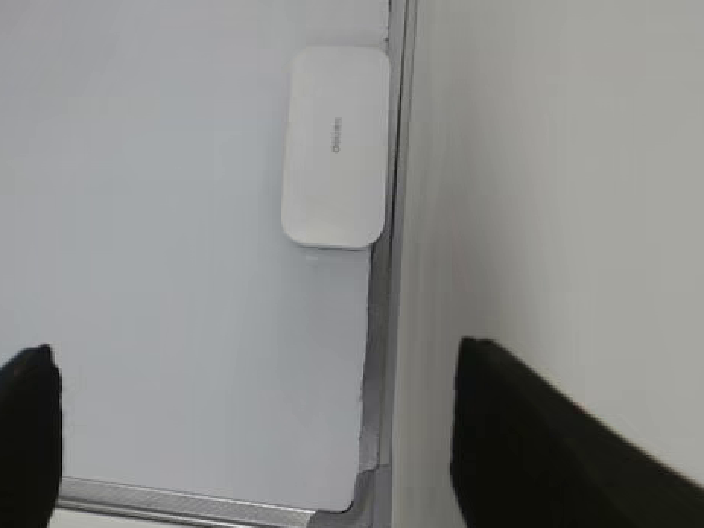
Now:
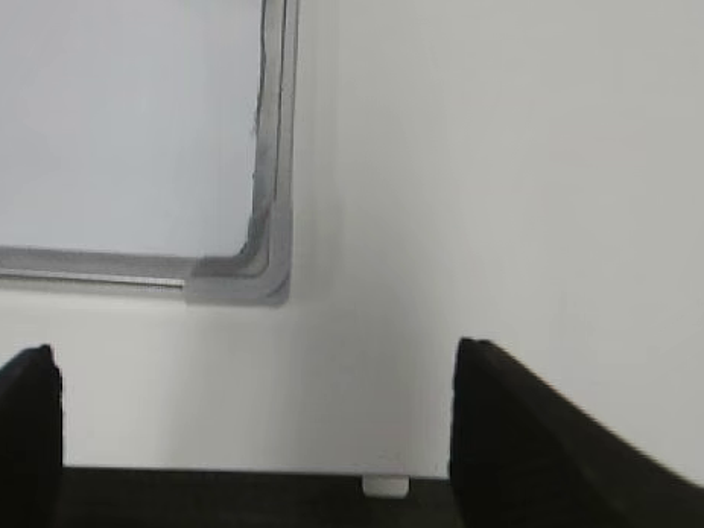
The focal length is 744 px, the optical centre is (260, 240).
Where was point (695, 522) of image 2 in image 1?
on the gripper
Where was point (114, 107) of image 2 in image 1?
[247, 369]
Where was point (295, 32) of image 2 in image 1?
[397, 302]
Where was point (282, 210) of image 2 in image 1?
[382, 475]
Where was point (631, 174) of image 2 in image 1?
[690, 451]
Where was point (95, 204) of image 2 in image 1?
[231, 458]
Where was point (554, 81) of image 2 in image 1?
[625, 357]
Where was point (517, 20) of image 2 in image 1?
[594, 295]
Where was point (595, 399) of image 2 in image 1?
out of view
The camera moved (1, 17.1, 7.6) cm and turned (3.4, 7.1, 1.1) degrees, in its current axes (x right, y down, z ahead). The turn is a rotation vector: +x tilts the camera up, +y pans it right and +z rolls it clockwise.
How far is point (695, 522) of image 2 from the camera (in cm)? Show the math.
Match in image 1: it moves with the camera, so can't triangulate
Depth by eye ≈ 7.2 cm
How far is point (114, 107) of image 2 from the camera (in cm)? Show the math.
Match in image 1: (247, 369)
Lens distortion: small
With the camera's turn undone = (247, 369) rotated by (-3.4, -7.1, -1.1) degrees = (156, 418)
Shift in y = 418 - 107 = 311 px
Pixels from centre = 418 - 240 = 178 px
Depth = (focal length · move down - pixels from centre · move ahead) / shift = (744 · 17.1 - 178 · 7.6) / 311 = (12722.4 - 1352.8) / 311 = 11369.6 / 311 = 36.6 cm
